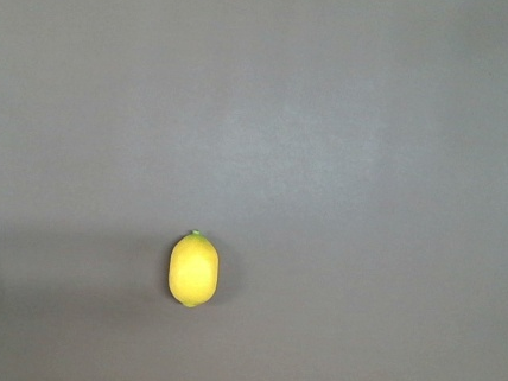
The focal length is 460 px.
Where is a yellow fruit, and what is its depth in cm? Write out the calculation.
Location: (194, 262)
Endpoints: (193, 230), (193, 306)
Span in the image = 306 - 230 = 76 px
Actual span: about 9.2 cm
Depth = focal length * actual span / span in the image = 460 * 9.2 / 76 = 55.7 cm
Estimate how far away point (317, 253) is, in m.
0.596
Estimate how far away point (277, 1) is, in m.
0.566
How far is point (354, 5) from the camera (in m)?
0.567
